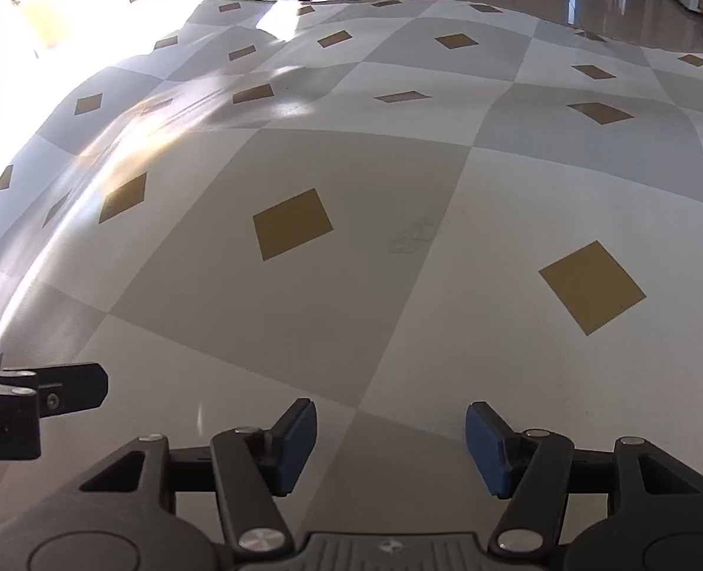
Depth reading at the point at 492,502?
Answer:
13.9 centimetres.
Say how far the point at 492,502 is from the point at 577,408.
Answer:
Roughly 5.3 centimetres in a straight line.
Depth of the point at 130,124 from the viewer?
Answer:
47.9 centimetres, roughly.
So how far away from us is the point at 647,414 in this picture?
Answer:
It's roughly 14.6 centimetres from the lens.
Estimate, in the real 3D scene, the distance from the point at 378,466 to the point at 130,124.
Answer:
51.3 centimetres
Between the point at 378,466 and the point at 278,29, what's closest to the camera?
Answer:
I'd say the point at 378,466.
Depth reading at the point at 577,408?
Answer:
Looks like 15.6 centimetres.
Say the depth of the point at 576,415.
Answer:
Maybe 15.4 centimetres.
